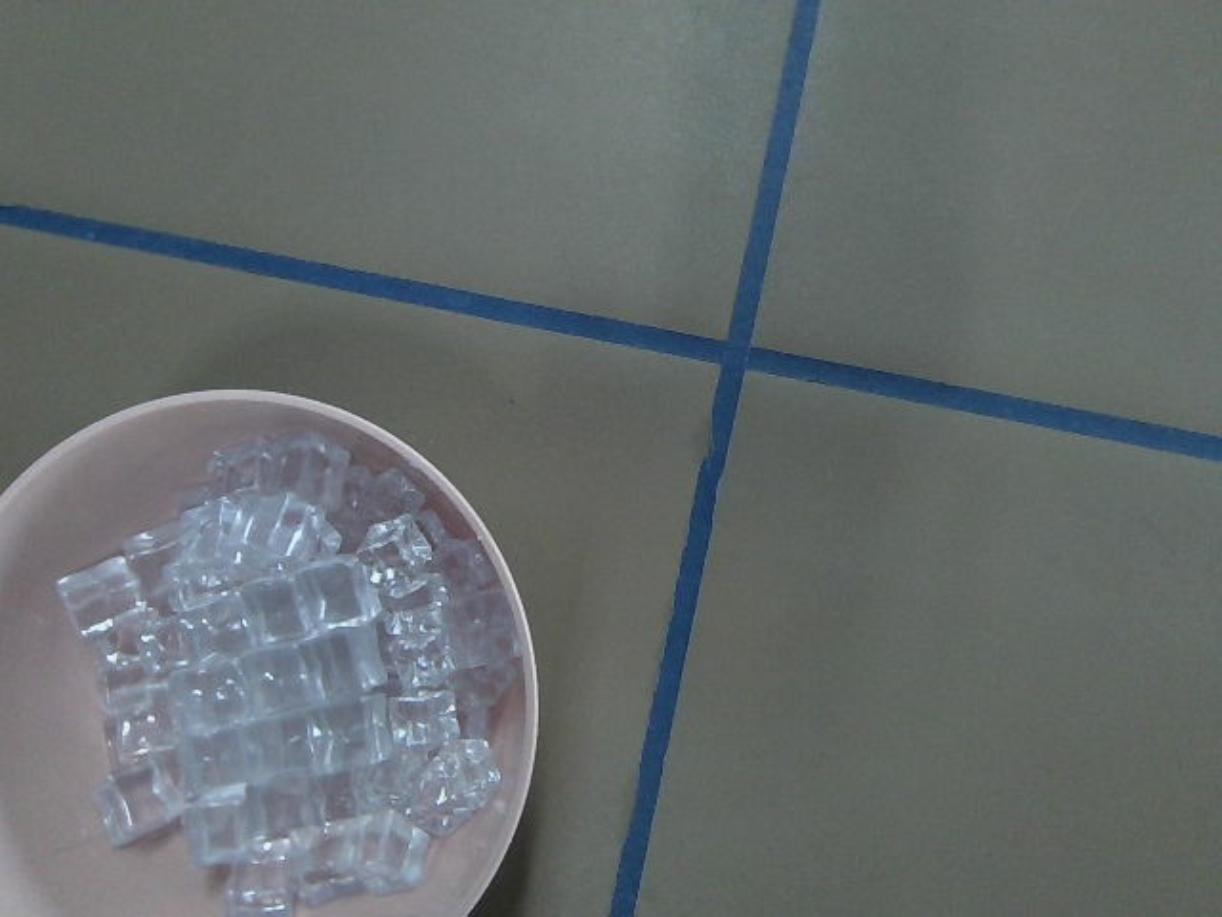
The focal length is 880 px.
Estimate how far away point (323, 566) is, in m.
0.313
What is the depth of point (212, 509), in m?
0.320
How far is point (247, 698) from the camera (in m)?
0.318
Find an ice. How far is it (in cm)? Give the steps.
Location: (96, 593)
Endpoints: (88, 567), (114, 618)
Apparent size = √((114 − 88)² + (618 − 567)²) = 57 px
Real size ≈ 2.1 cm
Depth = focal length × real size / apparent size = 880 × 2.1 / 57 = 32.4 cm
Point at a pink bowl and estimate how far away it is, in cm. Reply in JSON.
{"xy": [111, 478], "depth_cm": 31.1}
